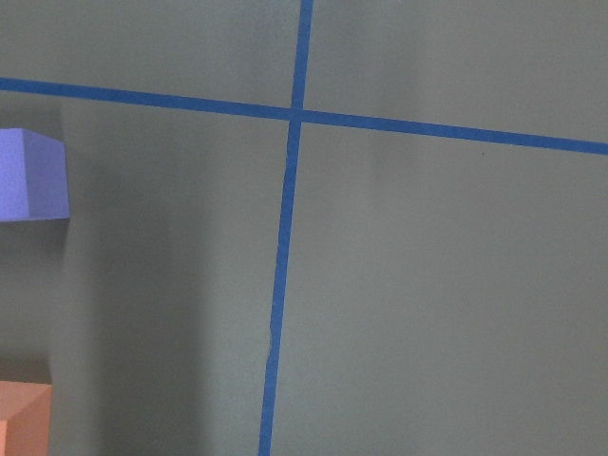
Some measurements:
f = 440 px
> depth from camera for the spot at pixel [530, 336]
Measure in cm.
roughly 39.2 cm
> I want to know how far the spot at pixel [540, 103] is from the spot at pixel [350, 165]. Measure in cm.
roughly 17.8 cm
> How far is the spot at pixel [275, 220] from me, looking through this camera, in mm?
roughly 370 mm
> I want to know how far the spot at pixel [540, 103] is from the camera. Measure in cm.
roughly 38.5 cm
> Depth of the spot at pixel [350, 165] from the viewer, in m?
roughly 0.374 m
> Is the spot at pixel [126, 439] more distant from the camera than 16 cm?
yes
